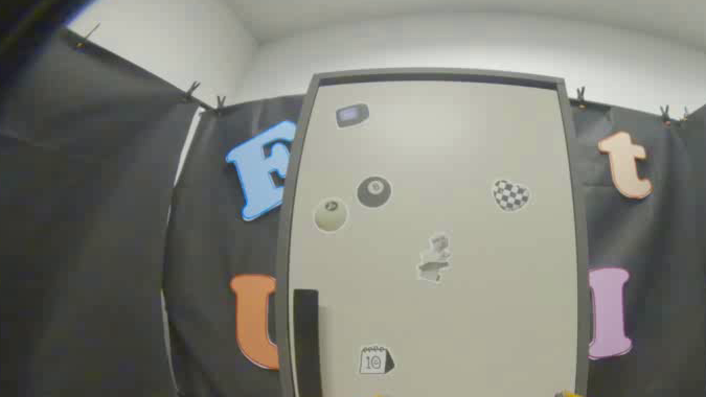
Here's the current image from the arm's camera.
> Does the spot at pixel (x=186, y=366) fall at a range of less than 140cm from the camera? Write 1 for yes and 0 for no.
1
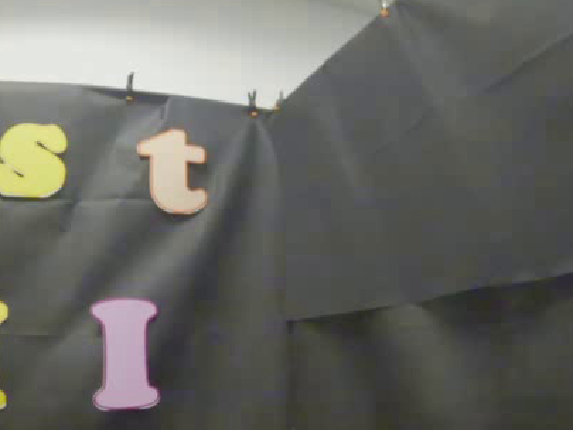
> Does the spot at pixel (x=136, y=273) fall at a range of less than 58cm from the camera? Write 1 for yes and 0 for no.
0
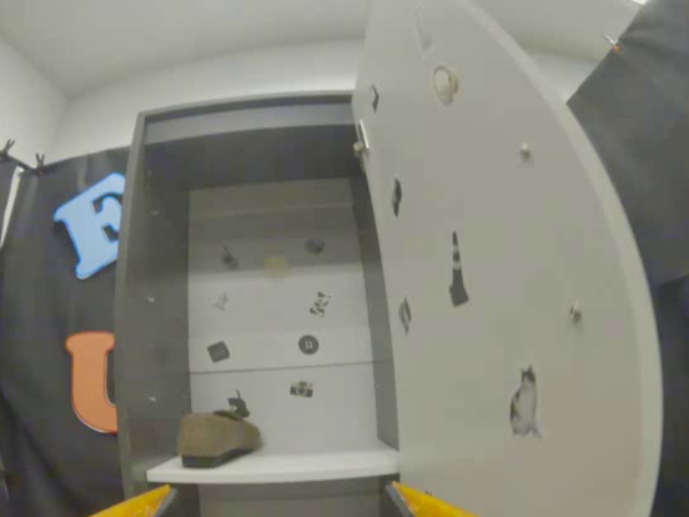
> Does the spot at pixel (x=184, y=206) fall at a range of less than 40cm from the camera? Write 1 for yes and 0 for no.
0
